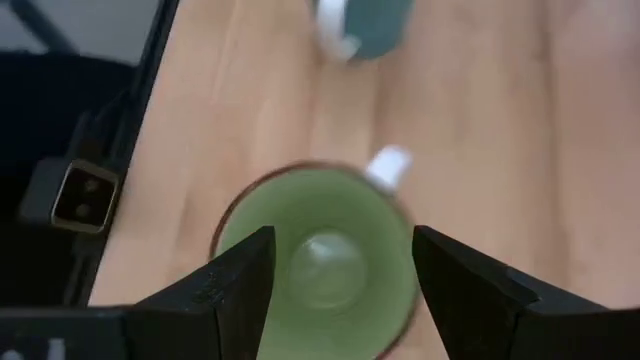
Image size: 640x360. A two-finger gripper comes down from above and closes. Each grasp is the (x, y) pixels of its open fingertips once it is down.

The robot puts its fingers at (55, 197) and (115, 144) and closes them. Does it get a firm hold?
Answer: No

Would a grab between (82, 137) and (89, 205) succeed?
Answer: No

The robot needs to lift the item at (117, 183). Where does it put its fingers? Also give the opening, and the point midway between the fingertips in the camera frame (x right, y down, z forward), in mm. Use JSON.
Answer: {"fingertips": [[44, 153], [127, 173]], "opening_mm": 73, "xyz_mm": [-172, -14, 238]}

